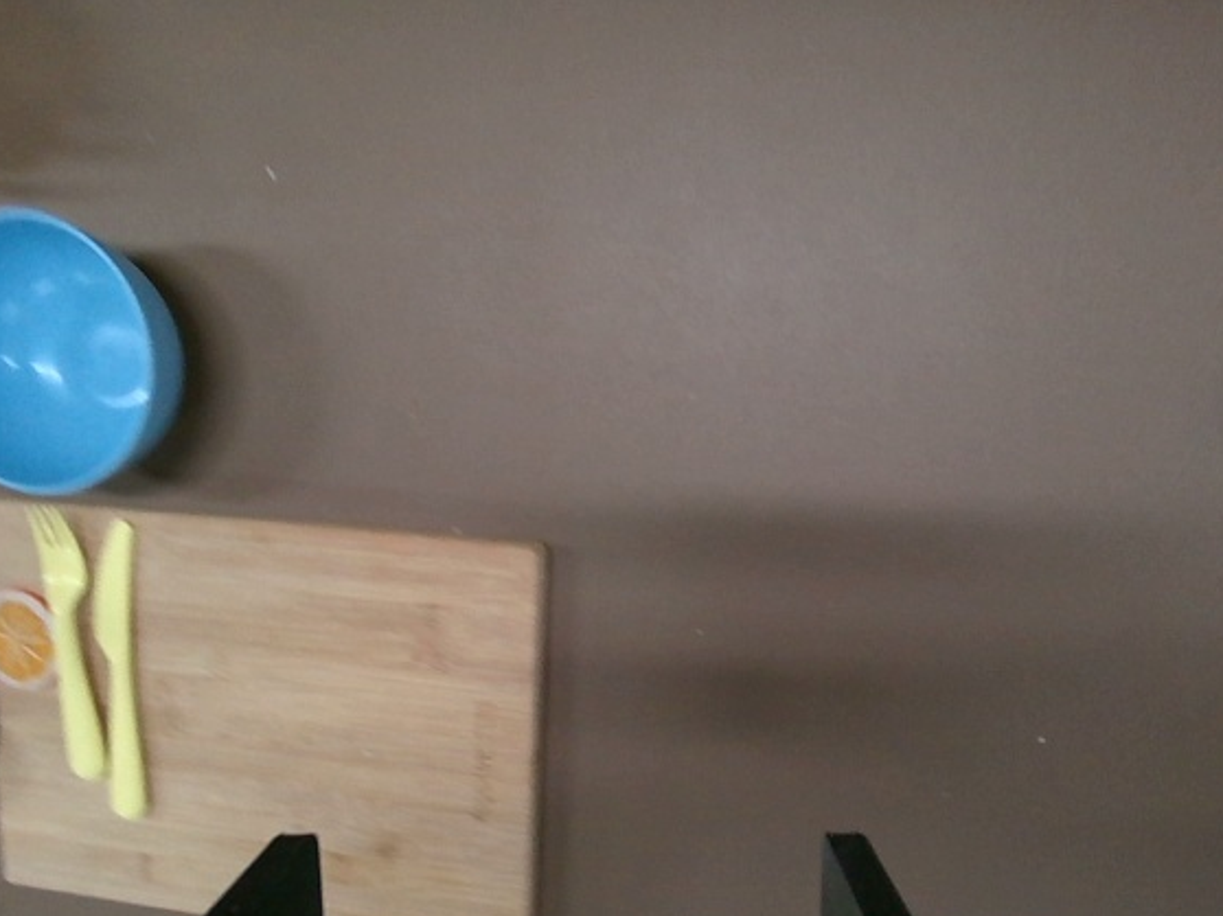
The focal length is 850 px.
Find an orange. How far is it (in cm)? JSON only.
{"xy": [14, 643], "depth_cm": 48.2}
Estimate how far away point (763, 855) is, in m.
0.449
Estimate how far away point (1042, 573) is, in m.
0.405
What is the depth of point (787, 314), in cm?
40.4
